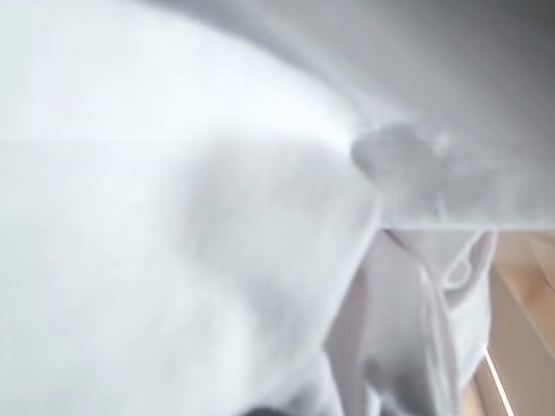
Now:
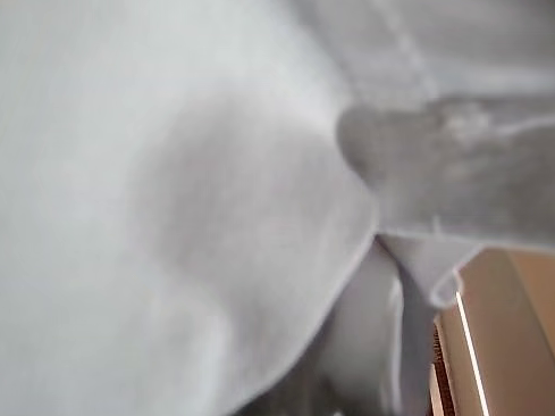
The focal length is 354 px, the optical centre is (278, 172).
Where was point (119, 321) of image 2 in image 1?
out of view
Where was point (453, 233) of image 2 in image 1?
moved
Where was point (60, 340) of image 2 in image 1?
out of view
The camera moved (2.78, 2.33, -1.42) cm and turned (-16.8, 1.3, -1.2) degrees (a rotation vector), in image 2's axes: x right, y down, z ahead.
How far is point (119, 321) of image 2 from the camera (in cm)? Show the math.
Match in image 1: out of view, so can't triangulate
Estimated depth ≈ 7.6 cm
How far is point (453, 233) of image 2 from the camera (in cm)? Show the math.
Match in image 1: it moved, so can't triangulate
Estimated depth ≈ 9.0 cm
